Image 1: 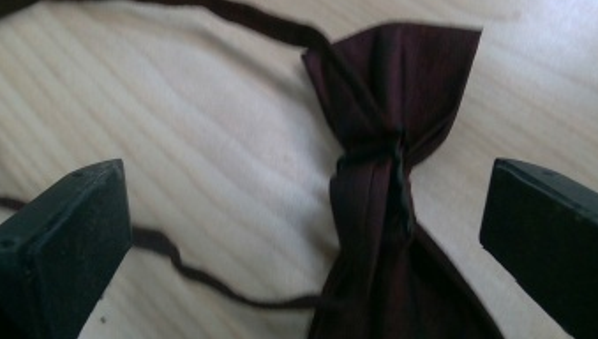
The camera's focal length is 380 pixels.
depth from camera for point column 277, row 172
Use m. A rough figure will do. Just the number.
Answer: 0.13
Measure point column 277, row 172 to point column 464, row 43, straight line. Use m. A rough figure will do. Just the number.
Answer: 0.07
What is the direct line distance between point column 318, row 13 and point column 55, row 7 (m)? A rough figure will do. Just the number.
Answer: 0.11
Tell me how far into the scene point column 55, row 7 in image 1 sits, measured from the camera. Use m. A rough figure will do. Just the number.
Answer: 0.14
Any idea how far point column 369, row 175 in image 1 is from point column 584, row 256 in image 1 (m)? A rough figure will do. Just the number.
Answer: 0.04
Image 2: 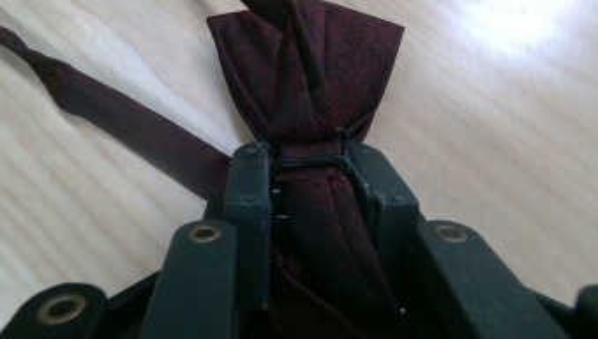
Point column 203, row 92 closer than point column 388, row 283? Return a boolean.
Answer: false
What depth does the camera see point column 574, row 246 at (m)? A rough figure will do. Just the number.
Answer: 0.13
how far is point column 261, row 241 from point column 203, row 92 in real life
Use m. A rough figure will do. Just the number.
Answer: 0.06
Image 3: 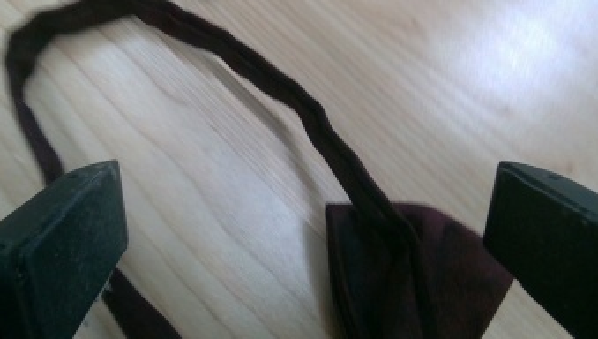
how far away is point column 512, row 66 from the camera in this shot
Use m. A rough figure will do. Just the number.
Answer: 0.17
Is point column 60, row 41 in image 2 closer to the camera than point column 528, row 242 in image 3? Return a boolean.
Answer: false
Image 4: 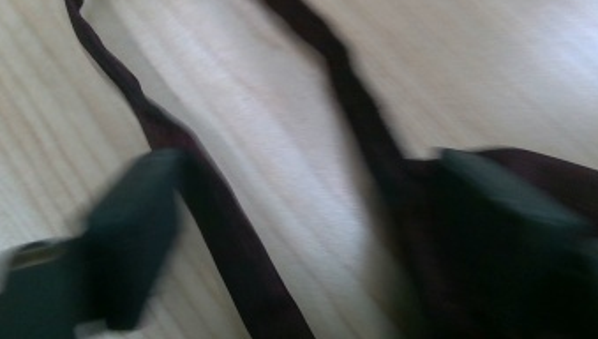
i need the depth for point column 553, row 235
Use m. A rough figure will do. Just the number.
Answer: 0.06
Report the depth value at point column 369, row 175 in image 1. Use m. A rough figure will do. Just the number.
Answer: 0.10
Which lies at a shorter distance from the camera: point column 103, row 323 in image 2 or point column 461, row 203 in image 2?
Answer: point column 103, row 323 in image 2
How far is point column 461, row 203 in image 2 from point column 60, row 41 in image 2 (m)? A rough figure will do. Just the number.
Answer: 0.14
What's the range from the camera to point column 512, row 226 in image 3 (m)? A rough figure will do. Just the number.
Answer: 0.09
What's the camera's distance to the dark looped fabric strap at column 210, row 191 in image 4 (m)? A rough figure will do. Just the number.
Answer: 0.10
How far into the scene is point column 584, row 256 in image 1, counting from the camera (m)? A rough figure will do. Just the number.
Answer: 0.07
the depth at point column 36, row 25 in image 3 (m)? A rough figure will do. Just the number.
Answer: 0.12
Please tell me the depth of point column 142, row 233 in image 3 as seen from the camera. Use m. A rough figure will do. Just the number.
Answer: 0.11
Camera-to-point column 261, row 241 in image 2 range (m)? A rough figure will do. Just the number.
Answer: 0.07
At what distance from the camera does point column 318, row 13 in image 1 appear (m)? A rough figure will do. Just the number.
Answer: 0.15
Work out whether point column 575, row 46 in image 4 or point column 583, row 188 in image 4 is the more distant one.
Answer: point column 575, row 46 in image 4
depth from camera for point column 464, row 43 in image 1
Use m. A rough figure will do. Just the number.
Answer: 0.12
